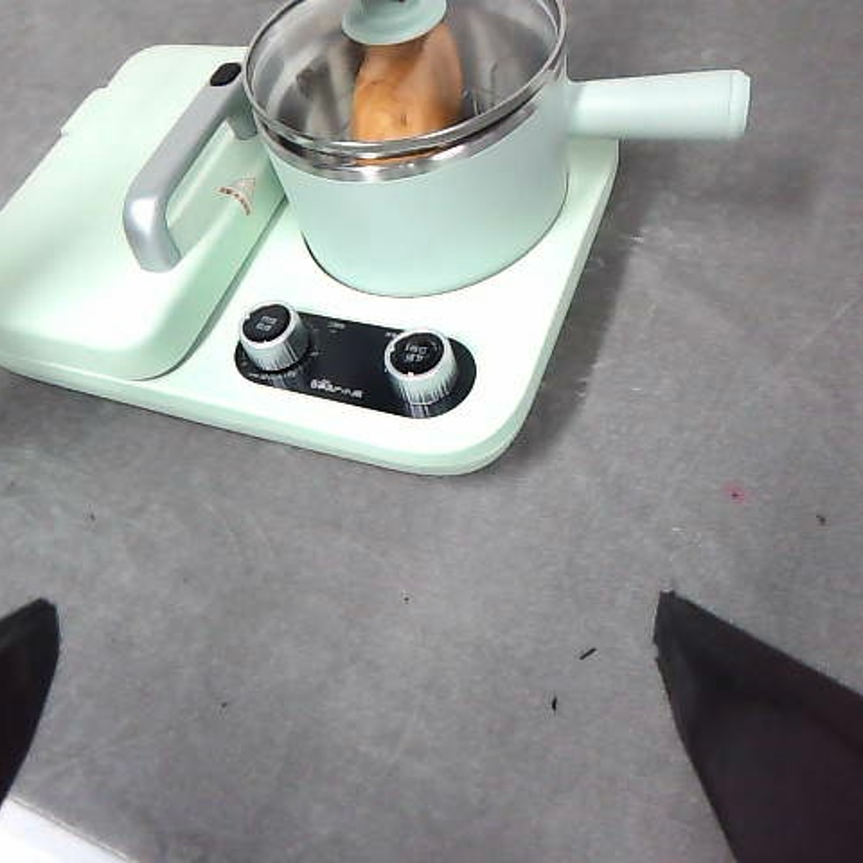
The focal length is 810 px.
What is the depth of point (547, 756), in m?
0.347
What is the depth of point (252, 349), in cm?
41.7
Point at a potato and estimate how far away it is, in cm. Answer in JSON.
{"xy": [400, 87], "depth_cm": 39.3}
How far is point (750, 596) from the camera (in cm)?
36.2
